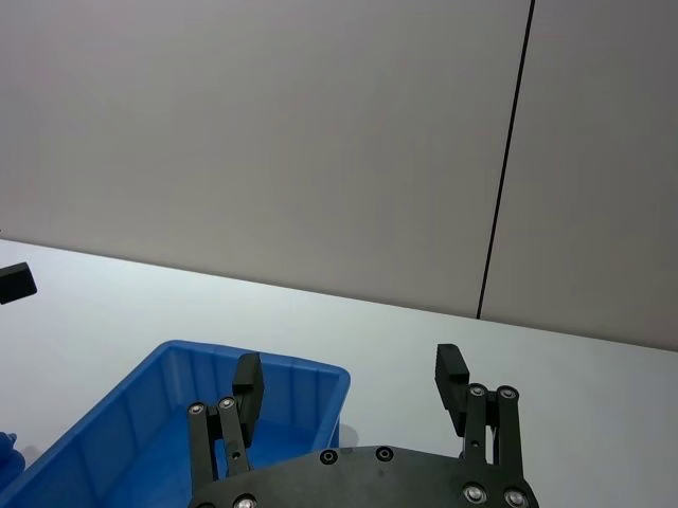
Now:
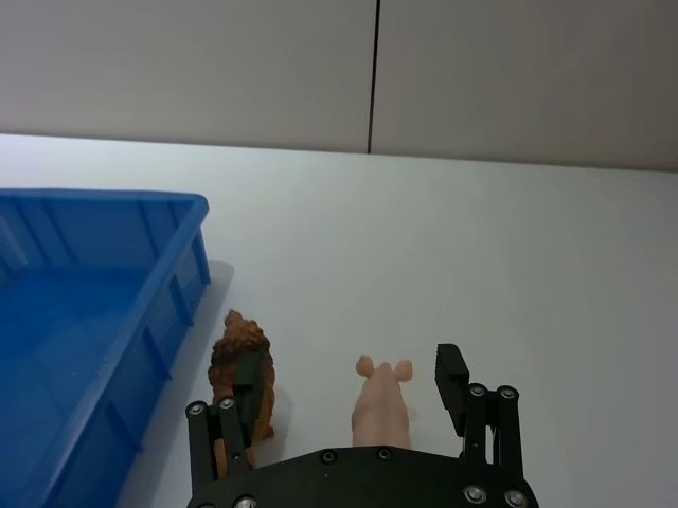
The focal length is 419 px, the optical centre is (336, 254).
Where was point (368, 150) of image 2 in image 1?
[477, 314]
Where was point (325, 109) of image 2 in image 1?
[441, 275]
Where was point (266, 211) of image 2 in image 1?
[385, 372]
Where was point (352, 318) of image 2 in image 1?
out of view
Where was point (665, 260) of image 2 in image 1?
out of view
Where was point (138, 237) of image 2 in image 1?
[281, 396]
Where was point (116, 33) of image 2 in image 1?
[271, 200]
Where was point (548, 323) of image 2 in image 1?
out of view
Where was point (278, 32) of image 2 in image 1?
[407, 210]
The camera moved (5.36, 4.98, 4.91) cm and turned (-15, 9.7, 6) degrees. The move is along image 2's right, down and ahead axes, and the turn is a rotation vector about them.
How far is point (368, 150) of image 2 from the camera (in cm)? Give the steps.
Match in image 1: (477, 314)
Lens distortion: small
With the camera's turn undone = (477, 314) rotated by (15, -9.7, -6) degrees = (401, 193)
Parallax in y = 193 - 150 = 43 px
Pixels from centre = 193 - 254 = -61 px
Depth = (focal length * move down - pixels from centre * move ahead) / parallax = (419 * 4.98 - (-61) * 4.91) / 43 = (2086.62 - (-299.51)) / 43 = 2386.13 / 43 = 55.5 cm
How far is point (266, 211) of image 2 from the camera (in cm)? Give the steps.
Match in image 1: (385, 372)
Lens distortion: small
With the camera's turn undone = (385, 372) rotated by (15, -9.7, -6) degrees = (319, 257)
Parallax in x = 319 - 266 = 53 px
Pixels from centre = 319 - 336 = -17 px
Depth = (focal length * move right - pixels from centre * move ahead) / parallax = (419 * 5.36 - (-17) * 4.91) / 53 = (2245.84 - (-83.47)) / 53 = 2329.31 / 53 = 43.9 cm
